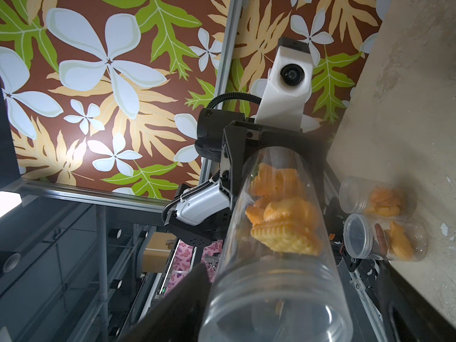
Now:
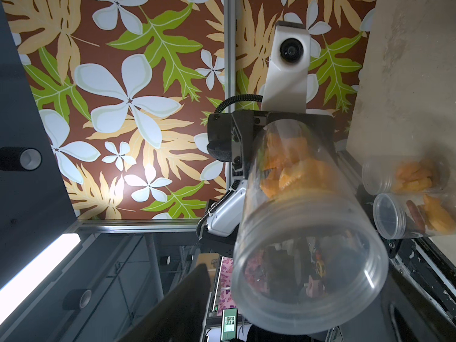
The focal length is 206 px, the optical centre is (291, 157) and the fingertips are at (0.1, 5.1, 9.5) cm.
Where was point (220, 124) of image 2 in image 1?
[211, 121]
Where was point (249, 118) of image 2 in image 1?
[242, 136]
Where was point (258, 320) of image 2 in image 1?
out of view
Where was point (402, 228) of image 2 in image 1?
[368, 250]
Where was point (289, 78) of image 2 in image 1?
[287, 102]
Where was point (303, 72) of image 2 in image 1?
[302, 96]
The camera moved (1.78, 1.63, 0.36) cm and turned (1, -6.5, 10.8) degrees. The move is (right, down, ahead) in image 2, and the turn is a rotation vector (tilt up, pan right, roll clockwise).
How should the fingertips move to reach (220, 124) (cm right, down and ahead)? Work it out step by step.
Match in image 1: (211, 121)
Lens distortion: small, but non-square pixels can throw off triangulation
Depth ≈ 28.8 cm
Right of the camera ≈ -10.0 cm
Down from the camera ≈ -4.4 cm
From the fingertips = (right, down, depth) - fingertips = (-10.0, -4.4, 28.8) - (0.1, 5.1, 9.5) = (-10.1, -9.5, 19.3) cm
Would the fingertips close on that exact spot? no
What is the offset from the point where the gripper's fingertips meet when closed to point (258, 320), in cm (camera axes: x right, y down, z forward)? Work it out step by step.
Match in image 1: out of view, so can't triangulate
Depth ≈ 8.3 cm
Right of the camera ≈ -1.3 cm
Down from the camera ≈ 6.1 cm
From the fingertips = (right, down, depth) - fingertips = (-1.3, 6.1, 8.3) - (0.1, 5.1, 9.5) = (-1.4, 1.0, -1.2) cm
Would the fingertips close on that exact spot? yes
